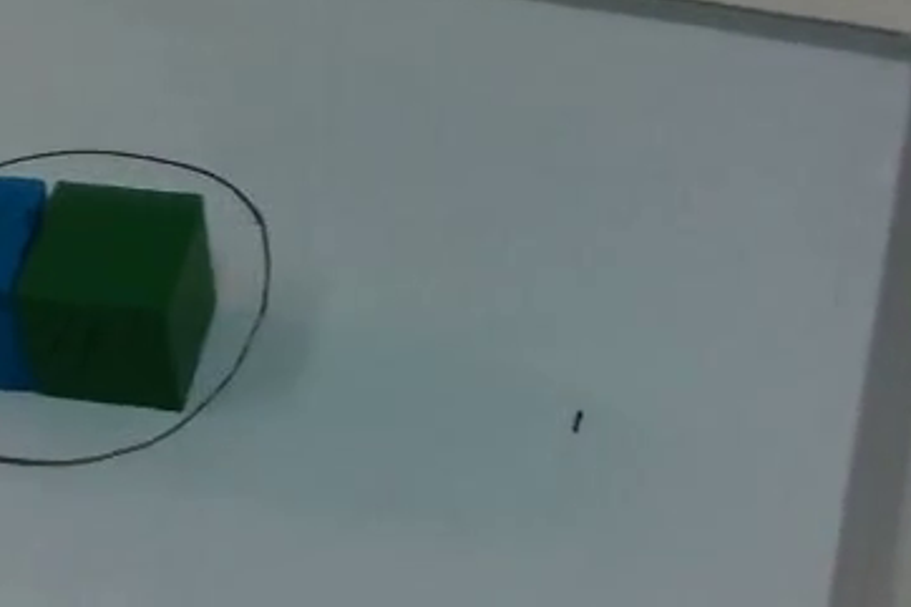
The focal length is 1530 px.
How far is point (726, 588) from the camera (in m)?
0.441
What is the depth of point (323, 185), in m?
0.559
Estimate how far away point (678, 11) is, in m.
0.614
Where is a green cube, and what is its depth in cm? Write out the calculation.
Location: (117, 278)
Opposite edges: (103, 402), (127, 189)
Apparent span = sqrt((127 - 103)**2 + (402 - 189)**2) = 214 px
Real span ~ 6.8 cm
Depth = focal length * real span / apparent span = 1530 * 6.8 / 214 = 48.6 cm
